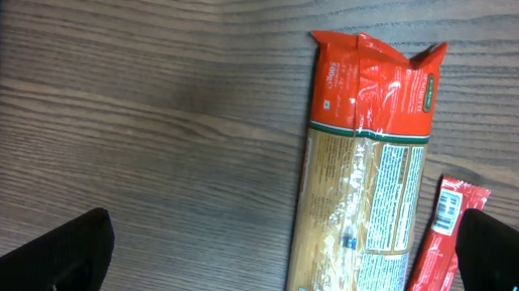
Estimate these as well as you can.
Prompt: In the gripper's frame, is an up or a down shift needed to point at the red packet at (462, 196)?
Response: down

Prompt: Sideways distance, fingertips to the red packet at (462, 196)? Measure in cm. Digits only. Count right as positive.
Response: +13.9

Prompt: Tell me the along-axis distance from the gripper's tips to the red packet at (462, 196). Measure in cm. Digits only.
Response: 12.4

